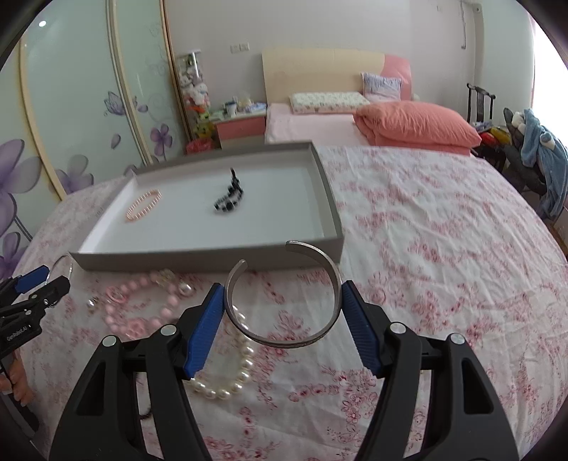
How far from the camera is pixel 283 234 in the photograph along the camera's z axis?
21.8 cm

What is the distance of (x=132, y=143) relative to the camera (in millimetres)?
1181

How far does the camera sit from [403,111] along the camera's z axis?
0.90m

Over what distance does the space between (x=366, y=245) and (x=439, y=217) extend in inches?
4.57

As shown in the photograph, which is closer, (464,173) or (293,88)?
(464,173)

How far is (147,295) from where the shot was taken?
176 millimetres

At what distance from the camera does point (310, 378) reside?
0.396 ft

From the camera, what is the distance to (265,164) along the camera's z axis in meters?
0.32

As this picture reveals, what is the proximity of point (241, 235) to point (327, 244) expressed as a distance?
9.5cm

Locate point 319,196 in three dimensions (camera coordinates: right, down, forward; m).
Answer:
(0.042, -0.040, 0.254)

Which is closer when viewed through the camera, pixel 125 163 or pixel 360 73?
pixel 125 163

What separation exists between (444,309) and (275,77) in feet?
6.98

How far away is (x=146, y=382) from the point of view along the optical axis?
11.5cm

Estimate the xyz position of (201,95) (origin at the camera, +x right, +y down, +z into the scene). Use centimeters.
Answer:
(-75.7, -125.1, 164.5)

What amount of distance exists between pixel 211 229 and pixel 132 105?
1.55 metres

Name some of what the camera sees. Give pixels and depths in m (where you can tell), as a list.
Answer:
- open silver cuff (284,301): 0.167 m
- pink bead strand (142,305)
- white pearl bracelet (227,368)

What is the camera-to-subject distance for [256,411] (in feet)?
0.34

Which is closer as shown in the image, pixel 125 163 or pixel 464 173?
pixel 464 173
